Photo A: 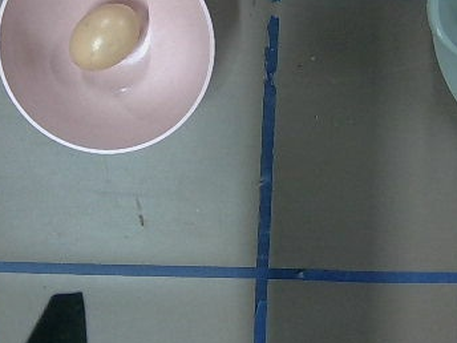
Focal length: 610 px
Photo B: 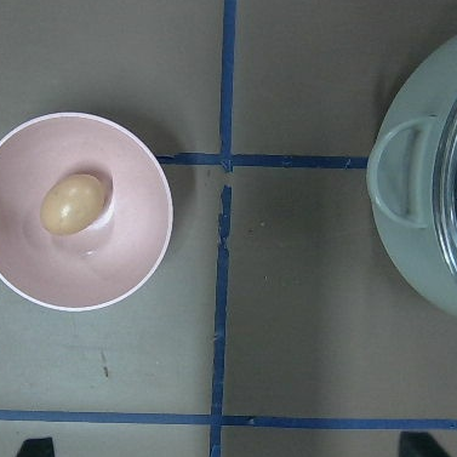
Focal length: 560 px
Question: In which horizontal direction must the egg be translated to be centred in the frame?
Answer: right

